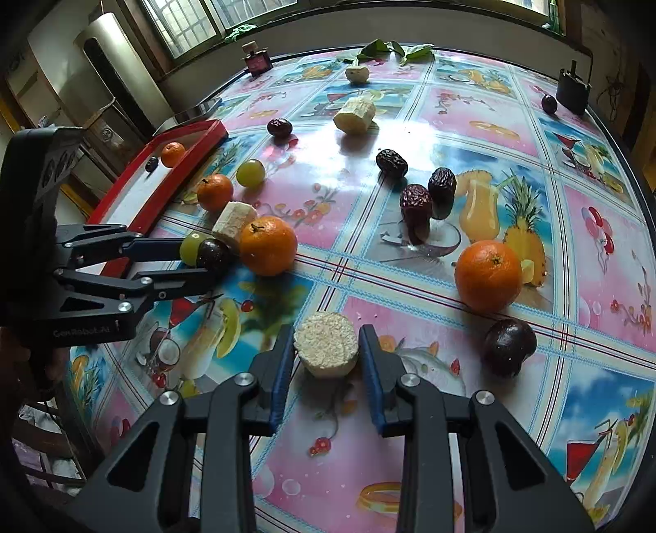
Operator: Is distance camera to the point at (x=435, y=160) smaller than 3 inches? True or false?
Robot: False.
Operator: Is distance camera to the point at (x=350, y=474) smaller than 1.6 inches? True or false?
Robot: False.
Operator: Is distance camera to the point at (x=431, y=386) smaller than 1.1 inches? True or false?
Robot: False.
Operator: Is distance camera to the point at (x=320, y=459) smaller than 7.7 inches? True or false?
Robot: True.
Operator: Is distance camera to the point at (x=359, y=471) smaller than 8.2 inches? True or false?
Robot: True.
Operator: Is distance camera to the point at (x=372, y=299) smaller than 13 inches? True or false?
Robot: True.
